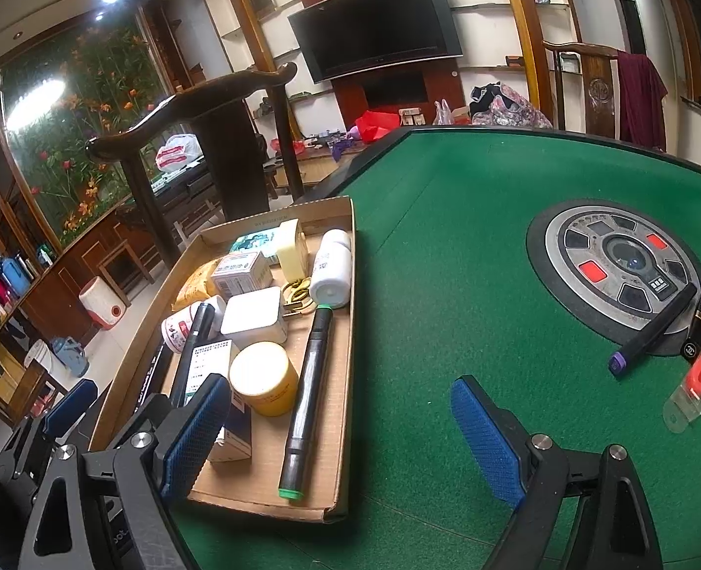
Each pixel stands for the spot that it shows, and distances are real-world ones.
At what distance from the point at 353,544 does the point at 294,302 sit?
199mm

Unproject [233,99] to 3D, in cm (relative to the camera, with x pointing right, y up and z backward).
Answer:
(-19.4, 31.6, -41.6)

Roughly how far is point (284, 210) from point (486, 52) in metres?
2.167

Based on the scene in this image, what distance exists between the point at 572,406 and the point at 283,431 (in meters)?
0.186

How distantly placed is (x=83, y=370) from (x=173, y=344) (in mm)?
2322

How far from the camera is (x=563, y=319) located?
187mm

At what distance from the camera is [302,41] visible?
6.182ft

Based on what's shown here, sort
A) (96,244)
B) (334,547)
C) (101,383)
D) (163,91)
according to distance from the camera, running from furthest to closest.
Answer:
(163,91) > (96,244) > (101,383) > (334,547)

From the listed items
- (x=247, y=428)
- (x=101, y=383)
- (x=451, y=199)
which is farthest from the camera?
(x=101, y=383)

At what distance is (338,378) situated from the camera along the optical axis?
203 mm

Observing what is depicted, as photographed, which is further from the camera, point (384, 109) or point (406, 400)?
point (384, 109)

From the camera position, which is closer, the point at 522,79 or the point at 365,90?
the point at 522,79

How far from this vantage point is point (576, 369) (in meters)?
0.155

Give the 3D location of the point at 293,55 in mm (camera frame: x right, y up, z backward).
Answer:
(-485, 2061, -2119)

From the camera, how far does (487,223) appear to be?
301 millimetres

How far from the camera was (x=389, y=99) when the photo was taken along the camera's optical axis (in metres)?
2.095

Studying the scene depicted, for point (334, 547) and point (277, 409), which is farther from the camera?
point (277, 409)

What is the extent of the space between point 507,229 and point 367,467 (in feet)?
0.858

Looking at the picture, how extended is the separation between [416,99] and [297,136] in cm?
125.6

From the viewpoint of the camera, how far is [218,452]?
15.4 cm

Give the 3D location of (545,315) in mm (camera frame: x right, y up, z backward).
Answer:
(148, -22, -196)

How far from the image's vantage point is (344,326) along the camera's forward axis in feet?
0.780

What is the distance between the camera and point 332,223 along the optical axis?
350mm
